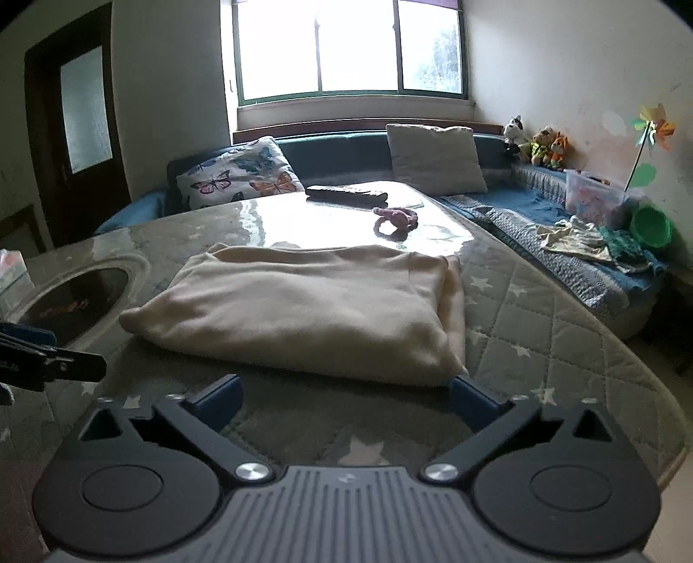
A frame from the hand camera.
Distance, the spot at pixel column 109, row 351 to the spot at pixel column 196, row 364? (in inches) 4 in
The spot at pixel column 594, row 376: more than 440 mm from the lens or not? no
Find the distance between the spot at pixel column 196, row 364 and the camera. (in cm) 22 cm
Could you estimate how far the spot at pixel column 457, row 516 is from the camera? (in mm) 44 mm
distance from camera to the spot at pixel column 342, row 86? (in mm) 2281 mm
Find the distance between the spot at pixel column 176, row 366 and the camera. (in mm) 218 mm
